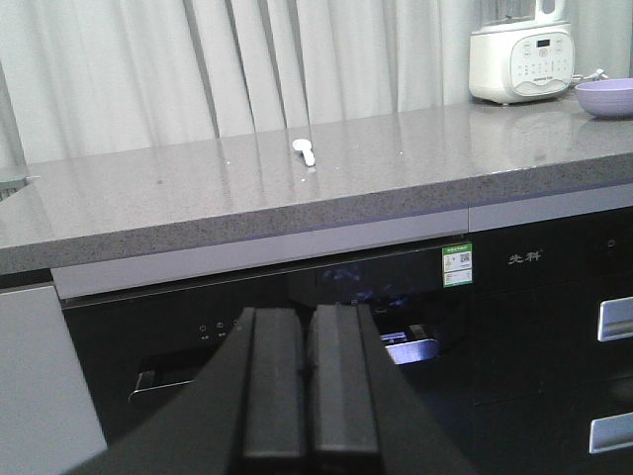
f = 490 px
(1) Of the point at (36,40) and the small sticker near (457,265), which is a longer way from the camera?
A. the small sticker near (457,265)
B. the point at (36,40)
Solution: B. the point at (36,40)
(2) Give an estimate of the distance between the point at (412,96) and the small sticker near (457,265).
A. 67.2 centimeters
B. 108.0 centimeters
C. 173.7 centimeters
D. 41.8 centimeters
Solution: A. 67.2 centimeters
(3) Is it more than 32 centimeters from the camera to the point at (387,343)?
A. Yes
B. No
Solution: A. Yes
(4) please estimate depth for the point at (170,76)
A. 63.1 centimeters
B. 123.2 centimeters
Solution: B. 123.2 centimeters
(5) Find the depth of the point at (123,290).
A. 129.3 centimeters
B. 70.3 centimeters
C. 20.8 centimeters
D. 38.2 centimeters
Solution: B. 70.3 centimeters
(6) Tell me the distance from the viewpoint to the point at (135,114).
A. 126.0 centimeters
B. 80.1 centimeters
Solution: A. 126.0 centimeters
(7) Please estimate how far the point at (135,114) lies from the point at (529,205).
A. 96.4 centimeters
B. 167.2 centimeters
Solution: A. 96.4 centimeters
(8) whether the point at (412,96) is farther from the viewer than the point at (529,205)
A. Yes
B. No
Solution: A. Yes
